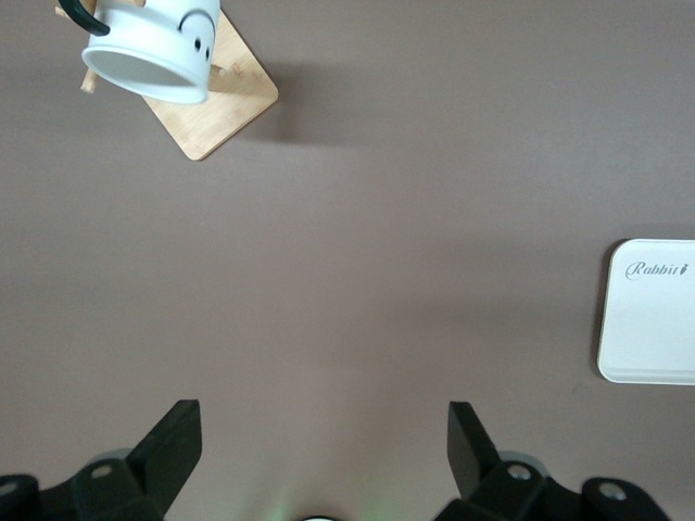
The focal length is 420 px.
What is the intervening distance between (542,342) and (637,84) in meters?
0.387

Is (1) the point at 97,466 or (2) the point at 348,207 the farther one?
(2) the point at 348,207

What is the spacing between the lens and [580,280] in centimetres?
62.3

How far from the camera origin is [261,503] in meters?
0.709

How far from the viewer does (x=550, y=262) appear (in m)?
0.620

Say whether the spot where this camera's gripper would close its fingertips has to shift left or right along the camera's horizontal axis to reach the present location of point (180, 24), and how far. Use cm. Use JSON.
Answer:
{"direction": "left", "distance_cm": 11.9}

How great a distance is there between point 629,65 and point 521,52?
0.482ft

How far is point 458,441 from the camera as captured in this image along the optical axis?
136 millimetres

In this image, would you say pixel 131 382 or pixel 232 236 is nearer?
pixel 232 236

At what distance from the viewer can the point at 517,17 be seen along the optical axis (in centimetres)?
56.3

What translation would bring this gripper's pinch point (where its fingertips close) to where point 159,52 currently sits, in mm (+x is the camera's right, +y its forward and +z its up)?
(-135, 151, 223)

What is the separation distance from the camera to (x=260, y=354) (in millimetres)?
662

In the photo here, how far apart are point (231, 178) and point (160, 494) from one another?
0.543 m

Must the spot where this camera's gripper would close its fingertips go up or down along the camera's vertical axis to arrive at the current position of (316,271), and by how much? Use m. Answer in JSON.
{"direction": "up", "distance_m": 0.052}

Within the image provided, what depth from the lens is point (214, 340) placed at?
2.166 feet

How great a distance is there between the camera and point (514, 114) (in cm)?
58.5

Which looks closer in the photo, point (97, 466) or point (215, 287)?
point (97, 466)

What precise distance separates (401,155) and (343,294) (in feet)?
0.725

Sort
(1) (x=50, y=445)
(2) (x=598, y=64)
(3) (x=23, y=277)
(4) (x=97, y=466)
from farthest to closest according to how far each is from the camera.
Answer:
(1) (x=50, y=445), (3) (x=23, y=277), (2) (x=598, y=64), (4) (x=97, y=466)

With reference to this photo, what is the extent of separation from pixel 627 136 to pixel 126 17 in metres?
0.618

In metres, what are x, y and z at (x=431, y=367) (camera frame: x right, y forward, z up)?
(0.126, 0.655, -0.160)

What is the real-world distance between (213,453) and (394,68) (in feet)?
2.175

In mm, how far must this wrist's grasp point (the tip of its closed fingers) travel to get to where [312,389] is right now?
525

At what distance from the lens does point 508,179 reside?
1.974 ft

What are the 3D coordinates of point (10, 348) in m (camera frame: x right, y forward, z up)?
(-0.551, 0.675, -0.136)

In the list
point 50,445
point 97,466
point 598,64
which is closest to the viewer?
point 97,466

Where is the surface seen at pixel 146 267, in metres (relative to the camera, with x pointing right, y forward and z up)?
(-0.315, 0.644, -0.004)
